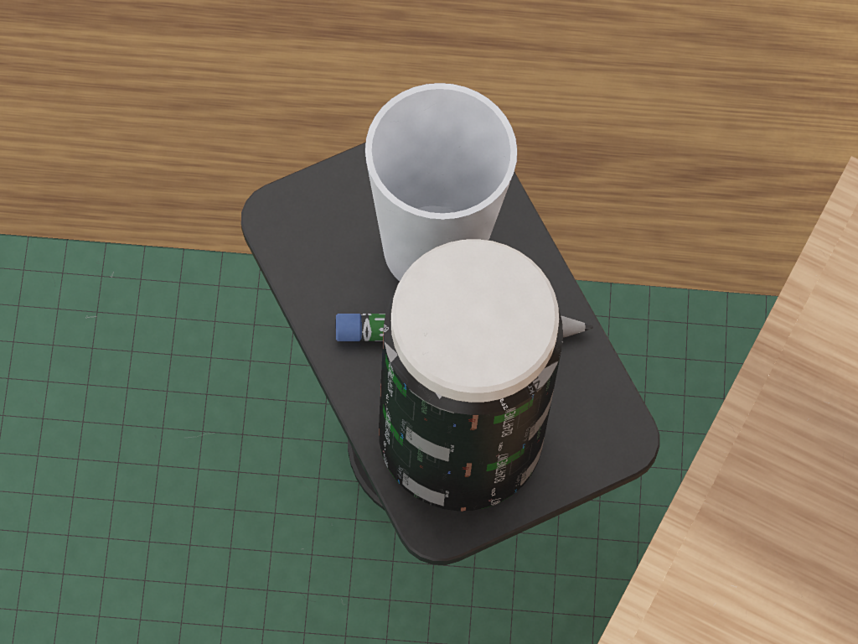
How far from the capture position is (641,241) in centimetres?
236.6

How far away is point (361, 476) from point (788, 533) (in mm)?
513

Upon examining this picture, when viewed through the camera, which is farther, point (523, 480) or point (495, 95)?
point (495, 95)

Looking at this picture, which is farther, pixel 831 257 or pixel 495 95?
pixel 495 95

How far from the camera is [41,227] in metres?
2.352

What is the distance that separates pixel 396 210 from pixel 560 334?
0.110 metres

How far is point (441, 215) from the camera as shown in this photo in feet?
4.405

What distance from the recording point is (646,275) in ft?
7.722

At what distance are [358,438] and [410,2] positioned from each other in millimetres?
1085

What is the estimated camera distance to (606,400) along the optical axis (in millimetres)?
1427

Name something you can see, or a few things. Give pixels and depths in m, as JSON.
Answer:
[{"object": "jar", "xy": [467, 374], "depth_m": 1.265}]

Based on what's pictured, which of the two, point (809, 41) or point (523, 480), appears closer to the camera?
point (523, 480)

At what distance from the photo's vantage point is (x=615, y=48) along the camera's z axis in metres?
2.437

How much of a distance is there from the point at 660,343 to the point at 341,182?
0.246 metres

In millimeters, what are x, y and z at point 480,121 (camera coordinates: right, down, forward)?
(25, -97, 1381)

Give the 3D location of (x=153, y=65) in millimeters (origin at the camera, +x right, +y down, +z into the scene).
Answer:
(-232, -216, 2415)

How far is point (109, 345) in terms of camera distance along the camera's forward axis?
1609mm

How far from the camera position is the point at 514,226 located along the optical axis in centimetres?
146.4
